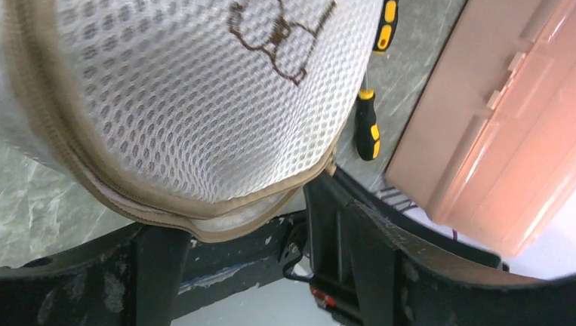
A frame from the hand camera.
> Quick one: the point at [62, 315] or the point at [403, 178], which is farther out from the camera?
The point at [403, 178].
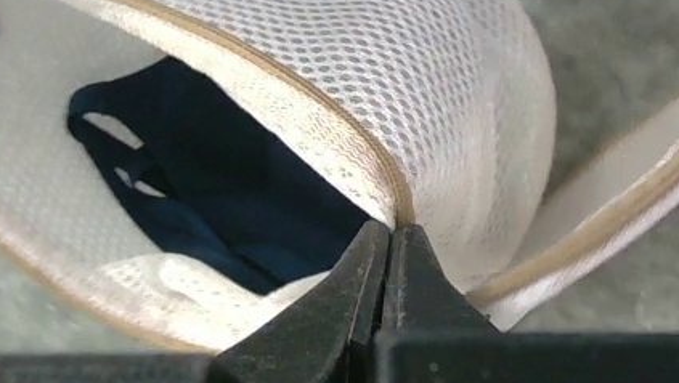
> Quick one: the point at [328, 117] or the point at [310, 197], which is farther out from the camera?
The point at [310, 197].
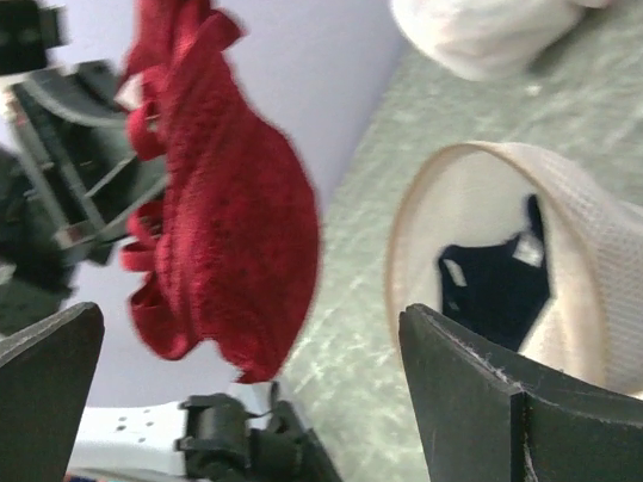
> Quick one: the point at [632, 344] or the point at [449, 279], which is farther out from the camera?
The point at [449, 279].
